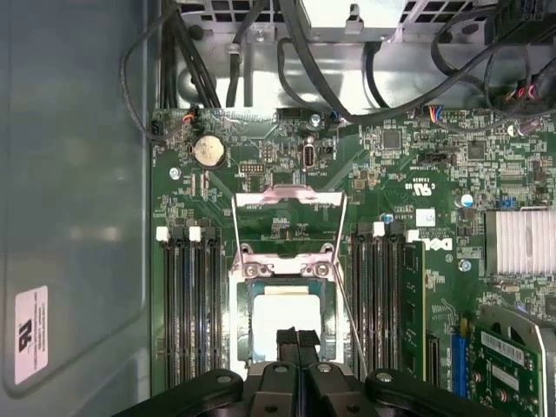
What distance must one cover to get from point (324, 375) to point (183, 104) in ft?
0.696

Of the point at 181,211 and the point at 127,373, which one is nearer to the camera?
the point at 127,373

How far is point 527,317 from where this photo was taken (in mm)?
178

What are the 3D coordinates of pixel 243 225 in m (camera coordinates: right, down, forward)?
(-0.023, 0.009, 0.234)

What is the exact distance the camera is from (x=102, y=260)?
175 mm

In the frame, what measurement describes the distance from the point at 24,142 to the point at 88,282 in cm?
7.1

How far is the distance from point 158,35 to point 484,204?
10.26 inches

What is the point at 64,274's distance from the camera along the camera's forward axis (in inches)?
5.61

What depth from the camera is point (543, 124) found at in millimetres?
237

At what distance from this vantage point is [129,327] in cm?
20.4

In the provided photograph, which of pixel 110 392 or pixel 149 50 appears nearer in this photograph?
pixel 110 392

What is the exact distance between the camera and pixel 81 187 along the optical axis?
155mm

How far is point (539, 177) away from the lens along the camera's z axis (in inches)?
9.22

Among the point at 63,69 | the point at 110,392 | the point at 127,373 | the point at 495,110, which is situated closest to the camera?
the point at 63,69

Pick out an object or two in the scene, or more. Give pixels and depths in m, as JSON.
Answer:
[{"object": "socket", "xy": [282, 269], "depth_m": 0.227}, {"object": "cpu", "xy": [281, 317], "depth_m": 0.225}]

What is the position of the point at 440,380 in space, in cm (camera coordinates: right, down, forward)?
(11.1, 11.4, 23.2)

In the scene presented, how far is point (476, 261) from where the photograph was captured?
0.235 meters

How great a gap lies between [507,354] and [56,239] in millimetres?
227
